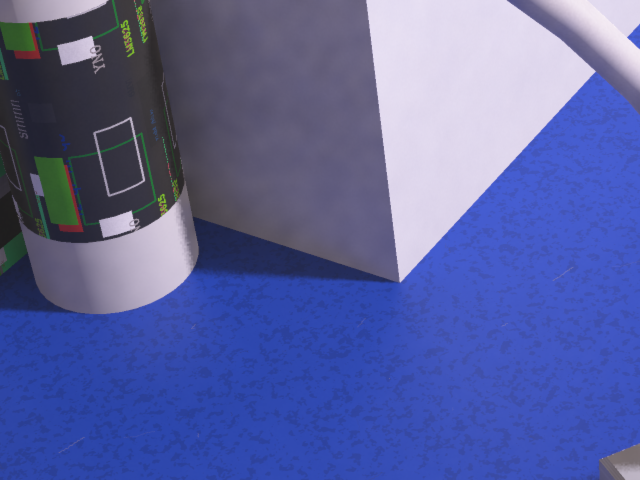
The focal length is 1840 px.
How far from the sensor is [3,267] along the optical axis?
84.7 centimetres

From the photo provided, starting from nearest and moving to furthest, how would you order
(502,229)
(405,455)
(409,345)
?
1. (405,455)
2. (409,345)
3. (502,229)

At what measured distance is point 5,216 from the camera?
0.84 metres

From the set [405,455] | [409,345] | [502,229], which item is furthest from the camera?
[502,229]

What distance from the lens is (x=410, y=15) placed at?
2.477 ft

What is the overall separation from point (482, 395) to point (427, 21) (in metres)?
0.16

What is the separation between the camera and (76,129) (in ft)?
2.48

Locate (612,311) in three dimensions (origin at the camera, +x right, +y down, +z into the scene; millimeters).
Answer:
(123, 30, 777)

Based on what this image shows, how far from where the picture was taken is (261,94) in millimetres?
790

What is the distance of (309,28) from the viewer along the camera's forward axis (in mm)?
750

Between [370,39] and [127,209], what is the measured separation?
133 mm

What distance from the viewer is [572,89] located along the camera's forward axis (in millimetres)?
907

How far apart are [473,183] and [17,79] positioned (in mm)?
220

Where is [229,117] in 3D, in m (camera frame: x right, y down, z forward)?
(-0.040, -0.054, 0.811)

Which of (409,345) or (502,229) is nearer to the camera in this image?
(409,345)

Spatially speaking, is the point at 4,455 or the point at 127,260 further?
the point at 127,260

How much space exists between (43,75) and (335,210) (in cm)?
14.5

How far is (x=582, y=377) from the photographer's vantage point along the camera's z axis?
74.7cm

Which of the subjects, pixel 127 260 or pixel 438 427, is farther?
pixel 127 260

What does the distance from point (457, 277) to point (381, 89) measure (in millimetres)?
102

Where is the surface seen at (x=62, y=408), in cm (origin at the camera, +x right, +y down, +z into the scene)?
(-10.8, 7.0, 77.0)

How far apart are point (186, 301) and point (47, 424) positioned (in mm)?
91

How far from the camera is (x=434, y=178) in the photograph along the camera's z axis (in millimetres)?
810
